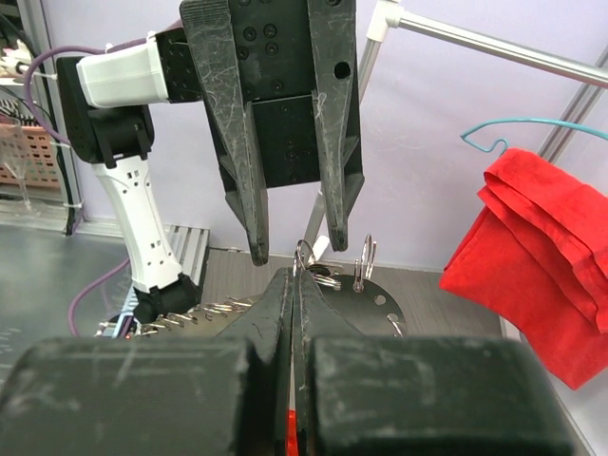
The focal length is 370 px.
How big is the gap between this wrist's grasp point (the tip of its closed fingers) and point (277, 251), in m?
0.794

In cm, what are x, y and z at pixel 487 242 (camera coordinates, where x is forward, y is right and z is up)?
(66.4, 33.8, -1.9)

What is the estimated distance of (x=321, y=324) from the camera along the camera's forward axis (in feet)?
0.289

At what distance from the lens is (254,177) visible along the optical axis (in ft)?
0.529

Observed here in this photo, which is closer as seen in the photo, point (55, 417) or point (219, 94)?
point (55, 417)

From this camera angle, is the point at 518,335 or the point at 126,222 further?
the point at 518,335

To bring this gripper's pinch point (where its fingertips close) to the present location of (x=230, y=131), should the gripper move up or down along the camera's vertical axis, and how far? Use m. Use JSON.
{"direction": "up", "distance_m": 0.063}

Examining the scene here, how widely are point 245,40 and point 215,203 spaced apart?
70.9 centimetres

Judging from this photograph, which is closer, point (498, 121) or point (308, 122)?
point (308, 122)

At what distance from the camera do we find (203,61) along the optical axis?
0.169 meters

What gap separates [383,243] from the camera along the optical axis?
0.957 meters

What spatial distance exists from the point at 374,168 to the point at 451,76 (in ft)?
0.766

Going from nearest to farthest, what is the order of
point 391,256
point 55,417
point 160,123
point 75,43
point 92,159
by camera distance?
1. point 55,417
2. point 92,159
3. point 75,43
4. point 160,123
5. point 391,256

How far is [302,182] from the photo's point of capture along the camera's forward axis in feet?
0.724

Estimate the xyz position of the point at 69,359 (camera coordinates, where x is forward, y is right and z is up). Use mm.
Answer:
(33, -21, -11)

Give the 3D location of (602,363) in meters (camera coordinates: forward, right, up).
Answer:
(0.582, 0.479, -0.207)

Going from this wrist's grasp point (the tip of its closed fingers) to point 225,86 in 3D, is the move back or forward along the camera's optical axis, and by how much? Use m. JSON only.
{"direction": "forward", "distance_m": 0.020}

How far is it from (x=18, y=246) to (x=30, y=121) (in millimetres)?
255

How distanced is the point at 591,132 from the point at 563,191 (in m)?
0.090

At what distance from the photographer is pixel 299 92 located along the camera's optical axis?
0.193 m

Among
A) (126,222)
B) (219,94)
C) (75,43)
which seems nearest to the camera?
(219,94)

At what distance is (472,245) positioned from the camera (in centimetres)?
68.8

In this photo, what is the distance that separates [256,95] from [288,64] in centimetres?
2.2

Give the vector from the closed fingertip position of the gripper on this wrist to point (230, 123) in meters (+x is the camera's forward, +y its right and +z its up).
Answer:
(0.017, -0.028, 0.067)

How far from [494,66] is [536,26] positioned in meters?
0.087

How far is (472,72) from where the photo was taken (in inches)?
28.05

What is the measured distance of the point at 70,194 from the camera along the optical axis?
79.7cm
